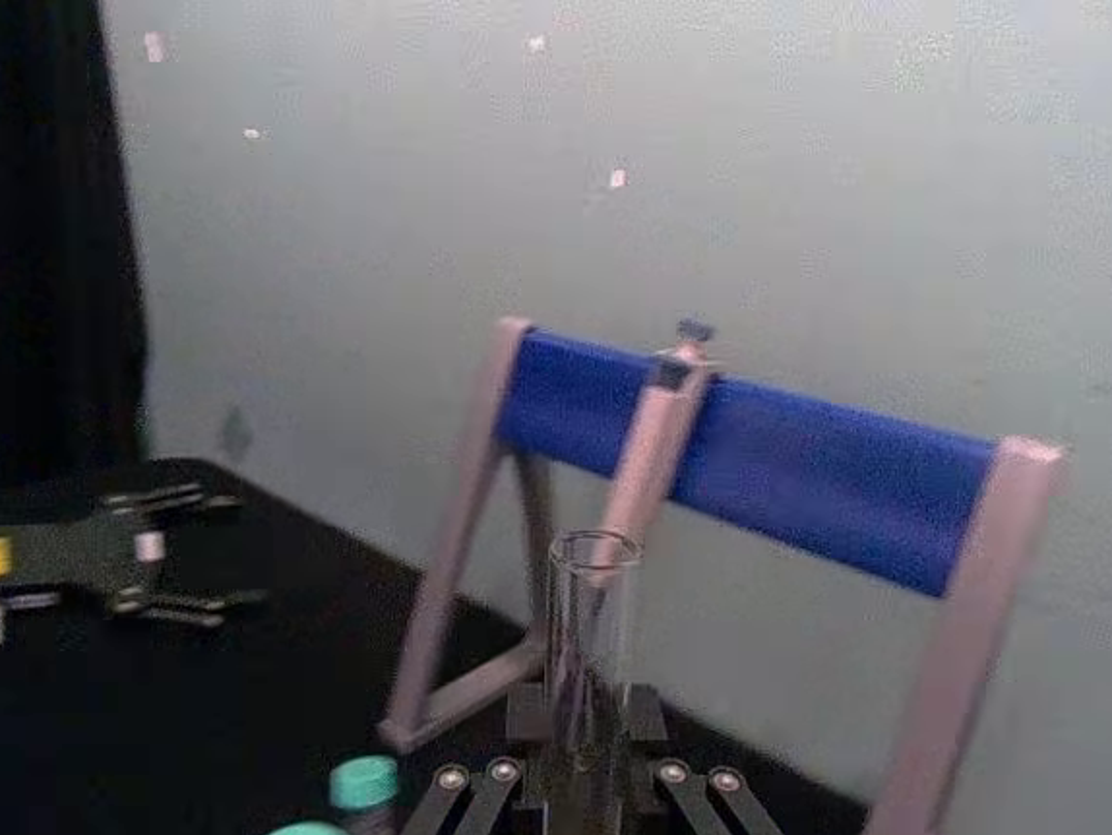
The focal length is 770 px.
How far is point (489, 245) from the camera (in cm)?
59.9
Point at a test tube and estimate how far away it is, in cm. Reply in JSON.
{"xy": [601, 611], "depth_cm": 13.5}
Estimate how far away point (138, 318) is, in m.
0.959
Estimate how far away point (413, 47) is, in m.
0.603
